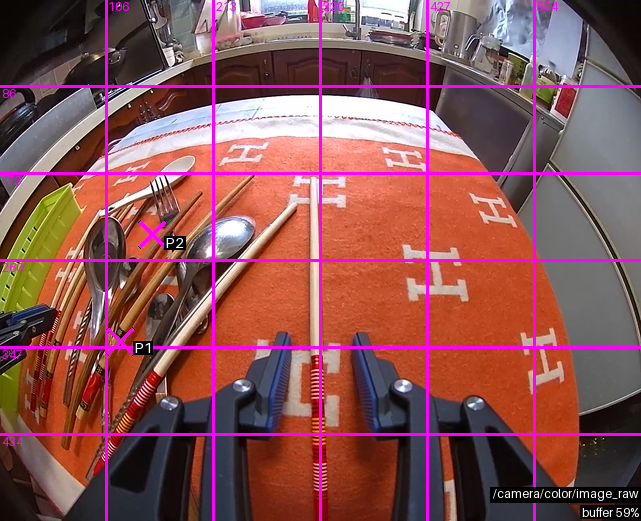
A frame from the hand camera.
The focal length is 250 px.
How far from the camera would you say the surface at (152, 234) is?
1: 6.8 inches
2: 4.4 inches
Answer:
1
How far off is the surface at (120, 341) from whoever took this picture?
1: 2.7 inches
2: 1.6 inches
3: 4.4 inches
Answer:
3
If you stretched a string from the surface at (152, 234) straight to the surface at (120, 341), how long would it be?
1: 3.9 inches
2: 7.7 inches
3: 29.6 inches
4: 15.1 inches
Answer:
1
